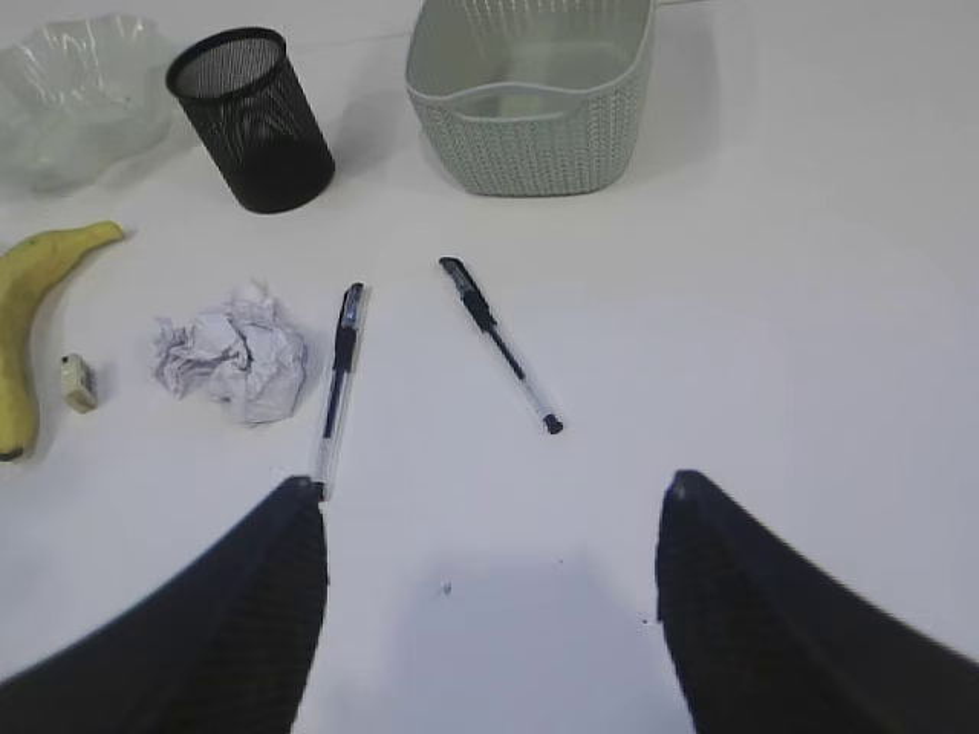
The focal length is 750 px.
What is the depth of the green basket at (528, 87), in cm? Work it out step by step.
Physical size ~ 14.4 cm
Edges: (412, 98), (644, 98)
Size in the image = 644 - 412 = 232 px
Distance = focal length * physical size / size in the image = 750 * 14.4 / 232 = 46.6 cm
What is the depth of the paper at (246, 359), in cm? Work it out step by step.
Physical size ~ 9.1 cm
Edges: (166, 388), (302, 340)
Size in the image = sqrt((302 - 166)**2 + (388 - 340)**2) = 144 px
Distance = focal length * physical size / size in the image = 750 * 9.1 / 144 = 47.4 cm
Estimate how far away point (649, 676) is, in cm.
33.0
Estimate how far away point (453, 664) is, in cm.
34.8
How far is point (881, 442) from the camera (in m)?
0.373
